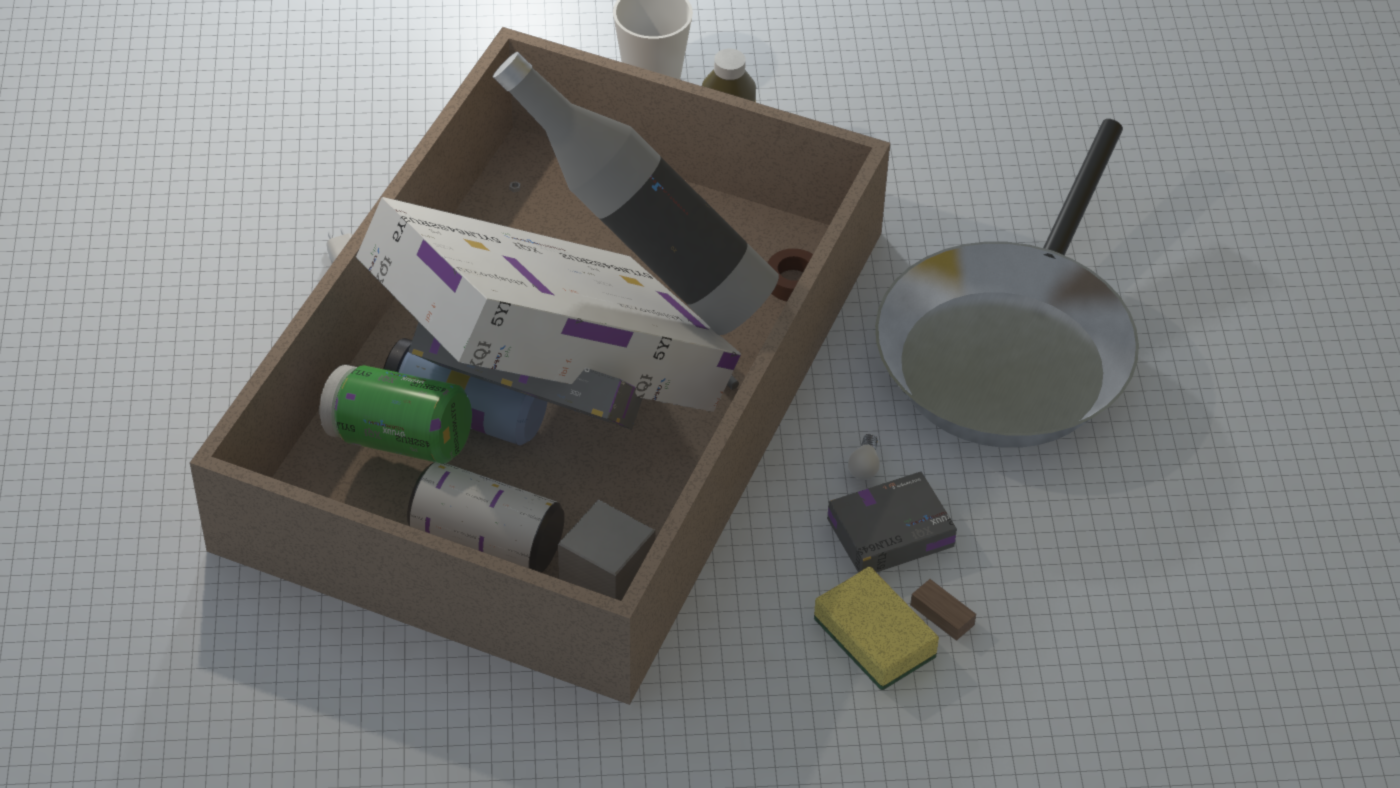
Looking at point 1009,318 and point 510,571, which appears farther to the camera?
point 1009,318

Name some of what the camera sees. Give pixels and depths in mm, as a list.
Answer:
- box (544, 305): 2243 mm
- cup (653, 33): 2735 mm

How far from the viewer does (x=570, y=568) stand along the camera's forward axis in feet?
7.504

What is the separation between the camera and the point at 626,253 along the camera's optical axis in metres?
2.580

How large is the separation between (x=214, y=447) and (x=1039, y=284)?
2.601ft

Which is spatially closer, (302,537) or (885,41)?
(302,537)

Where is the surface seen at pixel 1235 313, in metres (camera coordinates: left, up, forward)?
(-0.504, 0.076, 2.547)

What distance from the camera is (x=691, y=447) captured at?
7.945 feet

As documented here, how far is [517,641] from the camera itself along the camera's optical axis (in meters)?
2.240

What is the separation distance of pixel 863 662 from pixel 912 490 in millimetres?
182

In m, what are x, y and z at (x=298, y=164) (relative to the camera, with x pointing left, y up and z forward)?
(0.394, 0.225, 2.656)

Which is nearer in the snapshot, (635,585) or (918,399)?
(635,585)

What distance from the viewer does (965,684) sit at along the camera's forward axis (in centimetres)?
226.0

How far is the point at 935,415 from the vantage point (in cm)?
240.0

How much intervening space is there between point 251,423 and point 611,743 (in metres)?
0.417

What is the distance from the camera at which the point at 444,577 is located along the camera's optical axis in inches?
87.24

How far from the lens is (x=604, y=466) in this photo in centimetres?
240.5

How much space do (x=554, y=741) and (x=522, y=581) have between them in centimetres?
14.2
